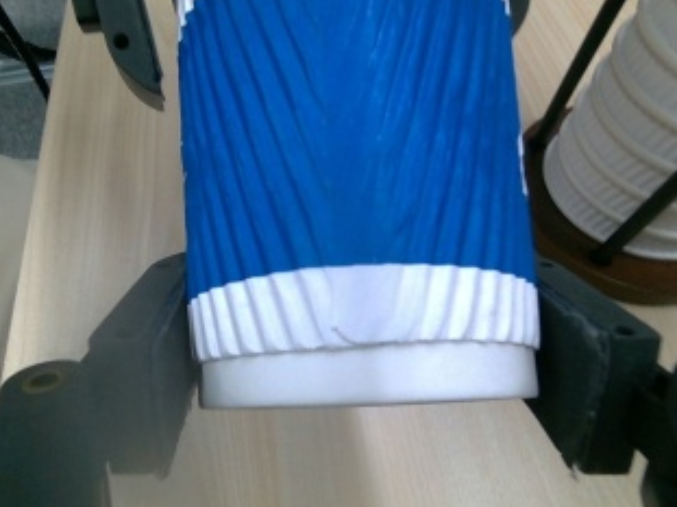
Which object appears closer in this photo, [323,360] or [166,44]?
[323,360]

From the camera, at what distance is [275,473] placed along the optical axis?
17.0 cm

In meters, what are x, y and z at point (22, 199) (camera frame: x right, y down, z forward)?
(-0.227, -0.039, 0.324)

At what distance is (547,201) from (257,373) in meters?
0.19

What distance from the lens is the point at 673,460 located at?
0.211ft

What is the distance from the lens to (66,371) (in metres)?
0.06

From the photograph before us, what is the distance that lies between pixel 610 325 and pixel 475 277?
2.3 cm

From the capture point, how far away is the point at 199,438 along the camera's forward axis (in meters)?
0.17

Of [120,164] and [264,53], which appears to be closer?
[264,53]

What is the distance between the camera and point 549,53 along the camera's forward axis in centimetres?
28.5

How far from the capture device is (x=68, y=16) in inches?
11.85

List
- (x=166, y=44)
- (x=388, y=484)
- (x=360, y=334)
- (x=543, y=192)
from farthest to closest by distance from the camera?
(x=166, y=44)
(x=543, y=192)
(x=388, y=484)
(x=360, y=334)

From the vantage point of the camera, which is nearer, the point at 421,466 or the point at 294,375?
the point at 294,375

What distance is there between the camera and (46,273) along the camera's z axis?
0.677 feet

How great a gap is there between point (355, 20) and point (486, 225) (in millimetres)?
34

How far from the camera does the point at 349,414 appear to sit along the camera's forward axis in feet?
0.59

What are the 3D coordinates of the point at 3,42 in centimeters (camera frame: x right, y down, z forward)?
(-88.6, -55.9, 118.3)

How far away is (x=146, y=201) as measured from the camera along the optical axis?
0.23 meters

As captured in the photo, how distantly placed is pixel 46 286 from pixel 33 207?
47 millimetres

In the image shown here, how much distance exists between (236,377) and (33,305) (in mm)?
178

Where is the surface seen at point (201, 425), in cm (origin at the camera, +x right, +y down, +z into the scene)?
(-5.3, 6.6, 17.7)

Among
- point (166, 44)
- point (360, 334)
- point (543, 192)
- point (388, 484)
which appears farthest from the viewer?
point (166, 44)

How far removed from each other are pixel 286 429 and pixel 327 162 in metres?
0.14
